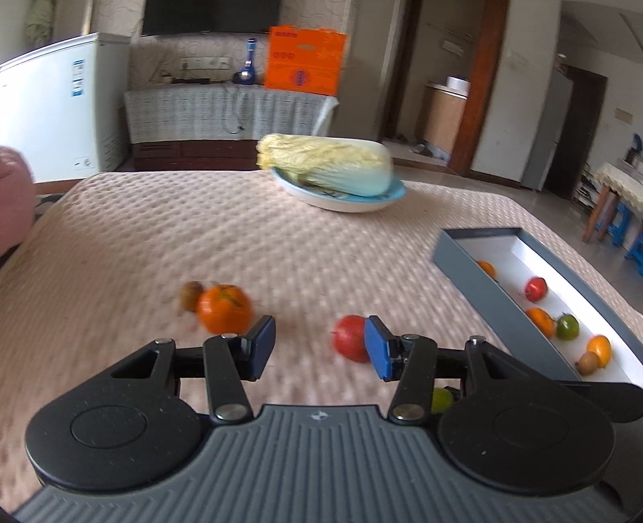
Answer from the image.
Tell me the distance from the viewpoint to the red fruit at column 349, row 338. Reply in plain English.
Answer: Maybe 7.8 inches.
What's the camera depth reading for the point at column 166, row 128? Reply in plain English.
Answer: Maybe 57.1 inches.
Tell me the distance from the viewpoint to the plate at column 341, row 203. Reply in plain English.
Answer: 14.7 inches from the camera.
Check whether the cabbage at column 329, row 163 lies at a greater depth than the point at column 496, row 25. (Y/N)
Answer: N
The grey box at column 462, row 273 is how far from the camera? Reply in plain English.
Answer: Close to 11.5 inches.
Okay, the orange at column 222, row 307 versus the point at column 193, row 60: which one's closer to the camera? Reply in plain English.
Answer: Closer: the orange at column 222, row 307
